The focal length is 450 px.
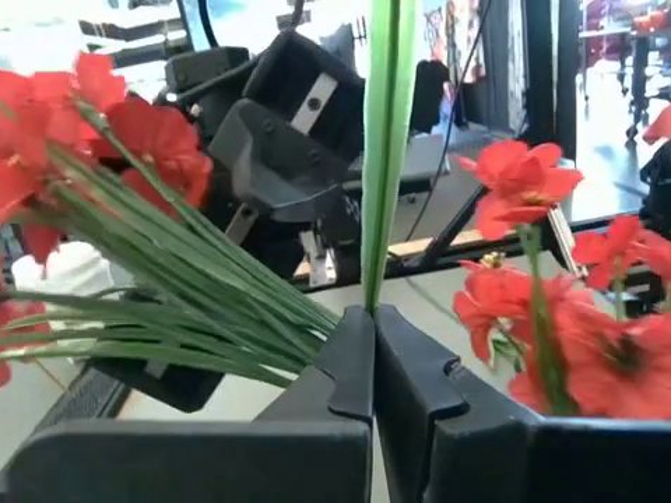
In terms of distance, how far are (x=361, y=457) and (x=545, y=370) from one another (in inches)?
5.38

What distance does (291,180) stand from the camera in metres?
0.202

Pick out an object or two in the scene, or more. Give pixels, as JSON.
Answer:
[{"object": "bundled green stems", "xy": [259, 302]}]

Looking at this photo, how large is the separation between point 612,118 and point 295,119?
4.444 meters

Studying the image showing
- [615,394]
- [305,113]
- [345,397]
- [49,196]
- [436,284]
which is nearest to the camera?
[345,397]

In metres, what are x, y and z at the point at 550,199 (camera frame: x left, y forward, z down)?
(-0.066, 0.140, -0.016)

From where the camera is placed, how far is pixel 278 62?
0.219 meters

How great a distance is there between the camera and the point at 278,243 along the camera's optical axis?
0.242 m

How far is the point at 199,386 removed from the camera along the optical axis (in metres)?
0.232

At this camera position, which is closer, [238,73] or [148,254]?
[148,254]

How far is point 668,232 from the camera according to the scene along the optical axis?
0.837 m

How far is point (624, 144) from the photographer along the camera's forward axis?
12.437 ft

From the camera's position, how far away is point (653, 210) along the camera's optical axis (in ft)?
2.811

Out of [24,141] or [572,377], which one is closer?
[572,377]

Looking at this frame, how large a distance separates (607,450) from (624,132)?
451.7cm

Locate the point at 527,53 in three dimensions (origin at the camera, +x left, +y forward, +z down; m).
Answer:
(-0.310, 0.733, -0.319)

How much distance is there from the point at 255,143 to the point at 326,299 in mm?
634

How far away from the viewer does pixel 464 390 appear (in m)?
0.066
